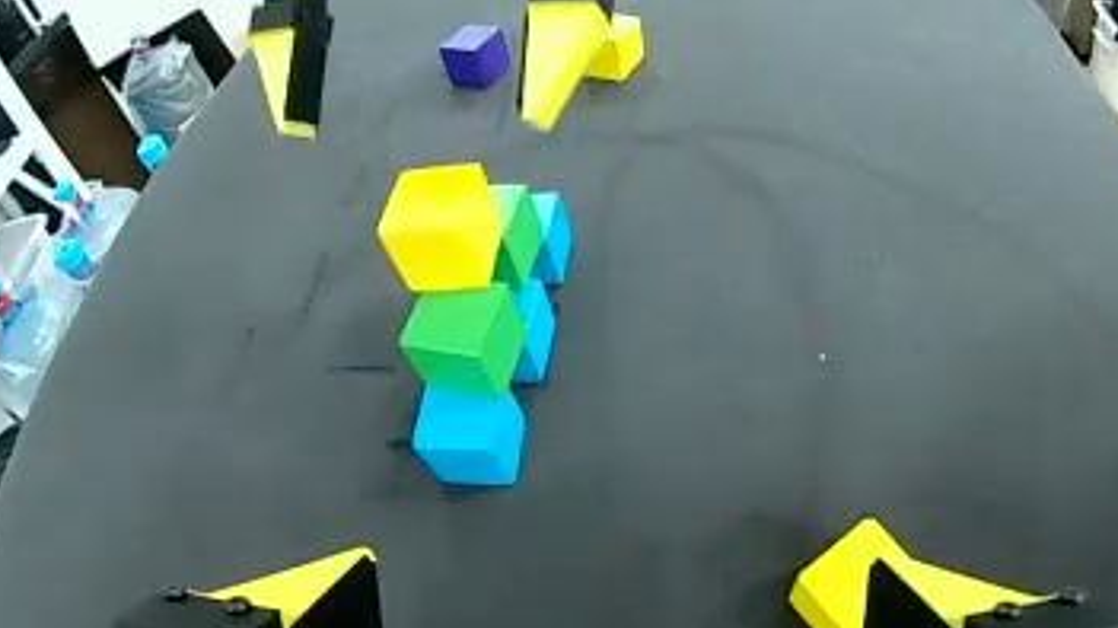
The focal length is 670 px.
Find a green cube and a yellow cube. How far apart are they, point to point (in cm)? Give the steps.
Green cube: at (466, 336), depth ≈ 21.3 cm
Yellow cube: at (444, 224), depth ≈ 20.3 cm
Offset across the image ≈ 3.5 cm
Depth offset = 21.3 - 20.3 = 1.0 cm
Total distance = sqrt(offset across the image^2 + depth offset^2) = sqrt(3.5^2 + 1.0^2) = 3.6 cm
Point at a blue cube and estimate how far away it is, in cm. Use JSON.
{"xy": [473, 431], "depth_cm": 22.4}
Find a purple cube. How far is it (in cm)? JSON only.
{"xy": [479, 49], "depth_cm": 38.7}
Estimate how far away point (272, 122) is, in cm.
43.6
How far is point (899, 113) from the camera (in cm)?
34.2
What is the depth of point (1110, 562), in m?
0.185
